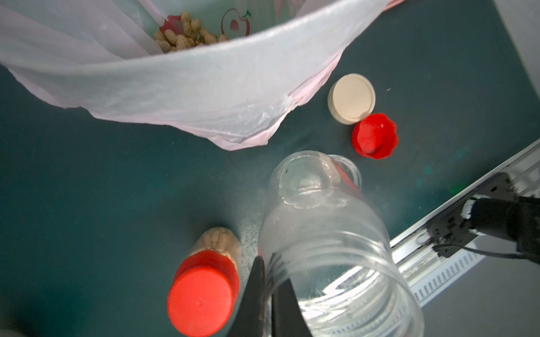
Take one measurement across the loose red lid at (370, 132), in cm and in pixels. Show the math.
Real span ≈ 7.4 cm
Edge pixels: (360, 122), (391, 153)
Apparent span = √((391 − 360)² + (153 − 122)²) = 44 px
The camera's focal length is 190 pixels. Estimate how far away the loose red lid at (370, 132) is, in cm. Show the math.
Distance from the camera = focal length × real span / apparent span = 190 × 7.4 / 44 = 32.0 cm
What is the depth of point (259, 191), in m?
0.323
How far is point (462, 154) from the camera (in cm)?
37.2
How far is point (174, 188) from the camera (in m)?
0.307
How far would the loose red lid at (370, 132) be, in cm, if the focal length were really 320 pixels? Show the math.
Distance from the camera = focal length × real span / apparent span = 320 × 7.4 / 44 = 53.8 cm
